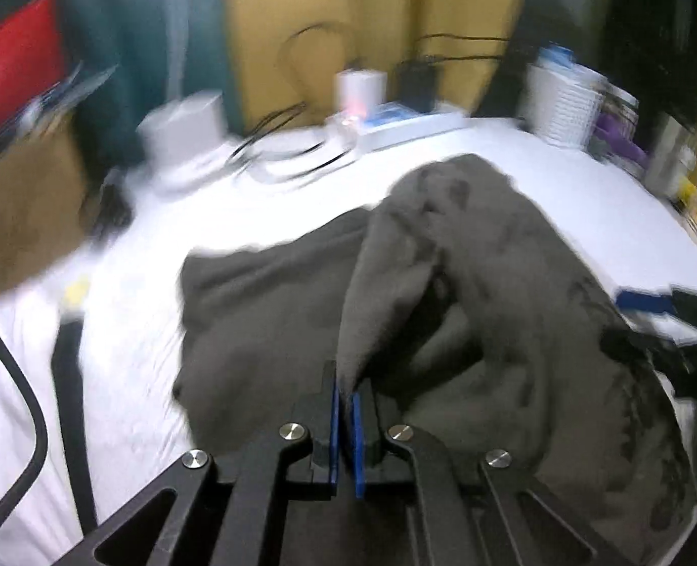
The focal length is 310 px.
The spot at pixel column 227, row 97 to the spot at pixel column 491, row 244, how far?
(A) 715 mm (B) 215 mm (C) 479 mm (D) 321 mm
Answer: D
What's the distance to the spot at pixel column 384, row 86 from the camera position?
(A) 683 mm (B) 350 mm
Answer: B
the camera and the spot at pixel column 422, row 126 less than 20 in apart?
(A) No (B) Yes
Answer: B
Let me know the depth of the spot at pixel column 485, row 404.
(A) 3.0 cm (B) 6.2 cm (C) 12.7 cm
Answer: C
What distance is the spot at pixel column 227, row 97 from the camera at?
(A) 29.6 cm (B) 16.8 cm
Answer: A
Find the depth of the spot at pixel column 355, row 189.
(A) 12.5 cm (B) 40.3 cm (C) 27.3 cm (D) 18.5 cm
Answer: C
